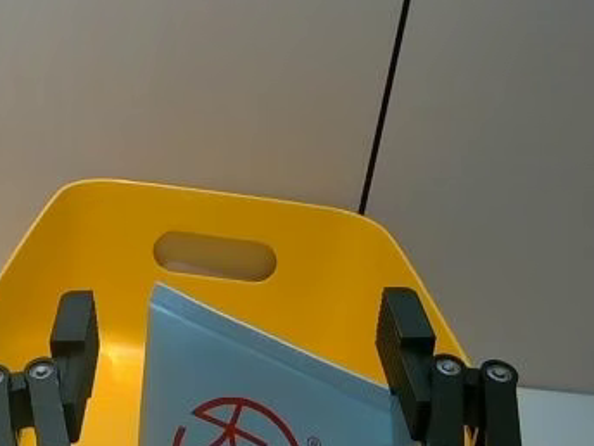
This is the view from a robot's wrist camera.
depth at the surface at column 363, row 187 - 441 mm
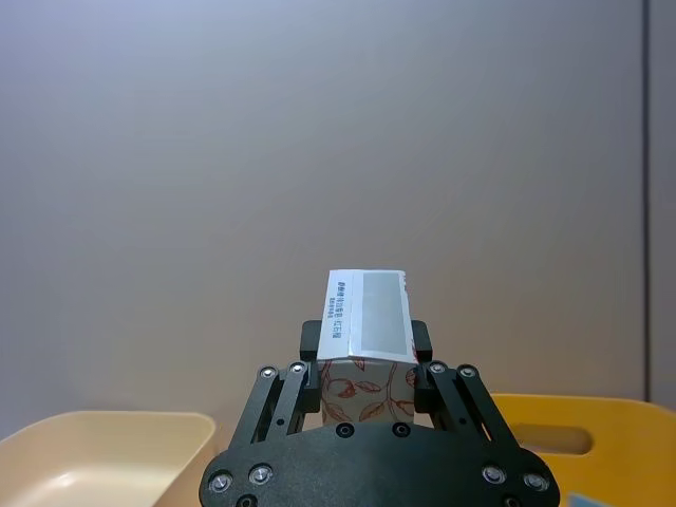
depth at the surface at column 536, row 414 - 407 mm
